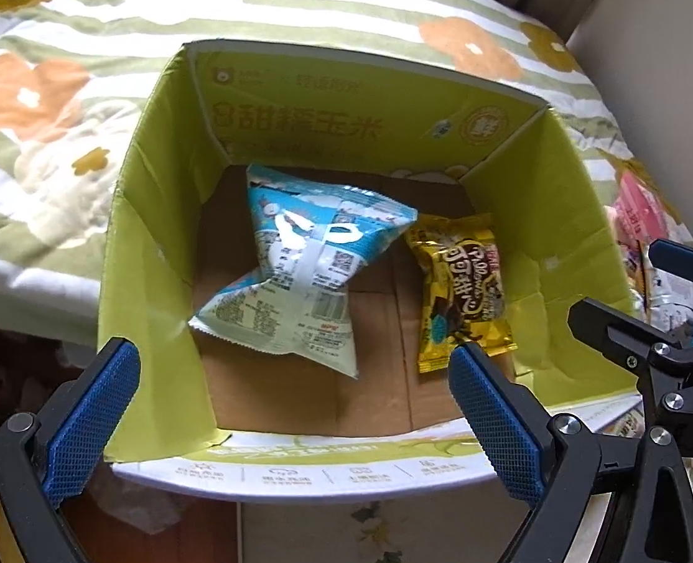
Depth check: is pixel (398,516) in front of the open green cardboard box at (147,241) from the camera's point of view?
No.

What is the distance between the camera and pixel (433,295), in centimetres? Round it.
I'd say 28 cm.

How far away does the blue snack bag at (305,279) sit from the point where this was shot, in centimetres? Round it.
Depth: 22 cm.

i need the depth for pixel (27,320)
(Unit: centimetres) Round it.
I'd estimate 45 cm.

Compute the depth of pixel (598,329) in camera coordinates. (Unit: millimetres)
About 133 mm.

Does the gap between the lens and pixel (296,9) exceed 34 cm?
Yes.

